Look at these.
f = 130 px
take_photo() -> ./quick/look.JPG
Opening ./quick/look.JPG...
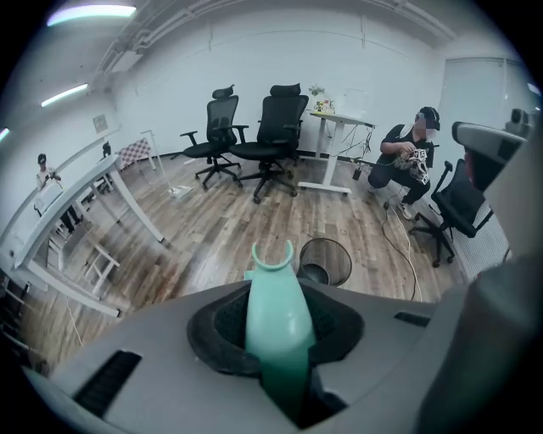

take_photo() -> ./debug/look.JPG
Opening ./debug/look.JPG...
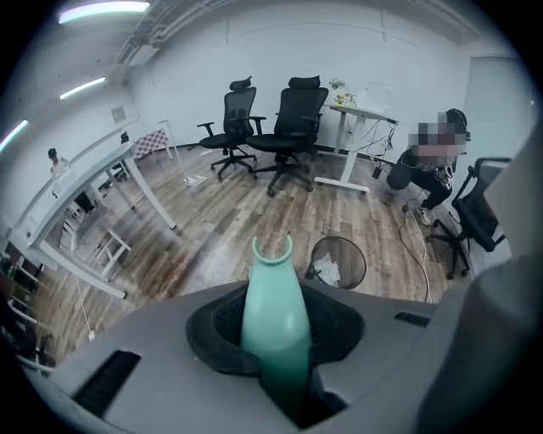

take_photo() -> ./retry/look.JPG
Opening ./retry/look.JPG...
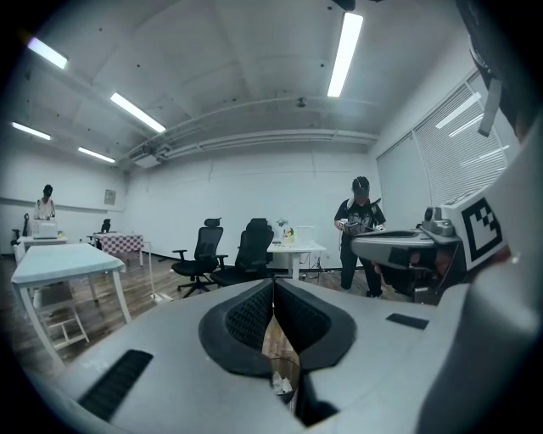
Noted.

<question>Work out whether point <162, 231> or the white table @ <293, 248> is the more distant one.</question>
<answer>point <162, 231></answer>
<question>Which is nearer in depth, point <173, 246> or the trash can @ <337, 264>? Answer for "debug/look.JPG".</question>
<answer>trash can @ <337, 264></answer>
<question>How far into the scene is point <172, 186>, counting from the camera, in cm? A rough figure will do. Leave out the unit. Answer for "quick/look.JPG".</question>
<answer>156</answer>
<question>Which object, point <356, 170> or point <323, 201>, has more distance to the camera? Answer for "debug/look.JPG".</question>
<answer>point <356, 170></answer>
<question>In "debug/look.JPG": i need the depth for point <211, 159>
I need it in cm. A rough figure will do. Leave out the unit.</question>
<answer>200</answer>
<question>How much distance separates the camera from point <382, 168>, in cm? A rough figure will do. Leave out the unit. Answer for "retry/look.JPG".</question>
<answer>206</answer>
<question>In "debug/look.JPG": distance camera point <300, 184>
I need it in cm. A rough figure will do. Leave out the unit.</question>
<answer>132</answer>
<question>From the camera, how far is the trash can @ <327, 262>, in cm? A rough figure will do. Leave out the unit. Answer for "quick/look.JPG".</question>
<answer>75</answer>
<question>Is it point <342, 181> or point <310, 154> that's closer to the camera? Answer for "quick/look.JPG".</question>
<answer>point <342, 181></answer>
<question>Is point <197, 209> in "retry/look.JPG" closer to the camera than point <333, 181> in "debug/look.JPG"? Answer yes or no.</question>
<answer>no</answer>
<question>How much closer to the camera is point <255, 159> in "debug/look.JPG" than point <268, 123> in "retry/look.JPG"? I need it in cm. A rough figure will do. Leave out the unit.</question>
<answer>84</answer>
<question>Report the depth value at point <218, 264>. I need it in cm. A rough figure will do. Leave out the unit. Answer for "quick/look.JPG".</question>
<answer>79</answer>
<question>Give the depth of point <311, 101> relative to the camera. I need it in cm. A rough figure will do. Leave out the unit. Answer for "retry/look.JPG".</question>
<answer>199</answer>
